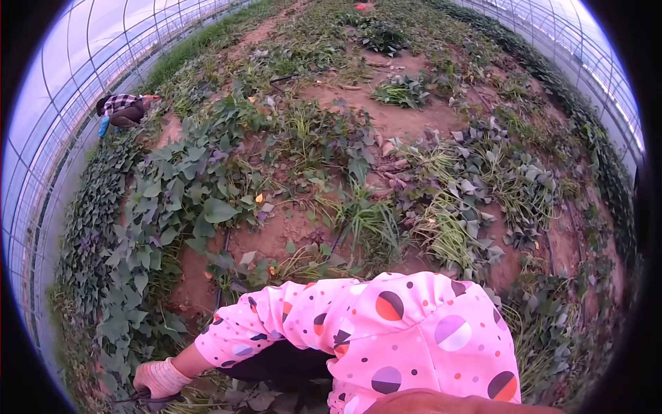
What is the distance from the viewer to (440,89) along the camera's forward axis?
132.7 cm

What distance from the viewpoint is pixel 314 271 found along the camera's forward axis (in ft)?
2.41

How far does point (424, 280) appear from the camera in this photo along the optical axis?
0.16 metres

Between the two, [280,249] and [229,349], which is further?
[280,249]

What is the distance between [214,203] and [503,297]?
1.28 m

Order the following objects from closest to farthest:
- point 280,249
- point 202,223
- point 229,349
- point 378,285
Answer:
1. point 378,285
2. point 229,349
3. point 202,223
4. point 280,249

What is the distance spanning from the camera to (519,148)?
89.4 centimetres

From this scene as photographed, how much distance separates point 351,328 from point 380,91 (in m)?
1.54

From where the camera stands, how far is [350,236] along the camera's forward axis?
2.727 ft

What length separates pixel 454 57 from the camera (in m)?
1.62

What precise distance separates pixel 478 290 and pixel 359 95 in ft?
5.18

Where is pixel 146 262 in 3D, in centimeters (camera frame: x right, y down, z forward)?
(-64.6, 20.6, 53.5)

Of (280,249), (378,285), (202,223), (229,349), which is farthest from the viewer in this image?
(280,249)

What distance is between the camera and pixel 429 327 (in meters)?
0.14

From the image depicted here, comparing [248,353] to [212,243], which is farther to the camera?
[212,243]

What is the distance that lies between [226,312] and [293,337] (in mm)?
117

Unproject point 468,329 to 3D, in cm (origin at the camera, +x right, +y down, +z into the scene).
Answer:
(11.5, 10.0, 12.0)

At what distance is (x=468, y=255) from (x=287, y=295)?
32.65 inches

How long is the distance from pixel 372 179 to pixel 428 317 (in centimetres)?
95.7

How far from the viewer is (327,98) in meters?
1.36

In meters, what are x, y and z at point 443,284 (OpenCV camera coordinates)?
(0.102, 0.070, 0.157)

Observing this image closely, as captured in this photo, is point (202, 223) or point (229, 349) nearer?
point (229, 349)

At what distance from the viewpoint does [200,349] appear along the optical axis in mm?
233
